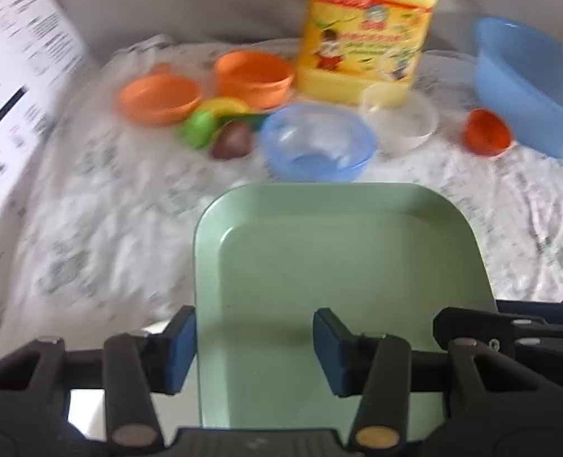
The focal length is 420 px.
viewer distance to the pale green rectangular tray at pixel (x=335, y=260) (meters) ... 0.186
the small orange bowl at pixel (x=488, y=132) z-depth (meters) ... 0.478
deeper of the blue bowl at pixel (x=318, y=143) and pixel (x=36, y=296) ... blue bowl at pixel (x=318, y=143)
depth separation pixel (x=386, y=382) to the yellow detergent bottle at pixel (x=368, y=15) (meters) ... 0.338
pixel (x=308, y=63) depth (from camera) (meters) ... 0.475
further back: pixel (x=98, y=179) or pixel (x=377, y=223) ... pixel (x=98, y=179)
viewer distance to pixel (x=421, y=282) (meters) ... 0.185
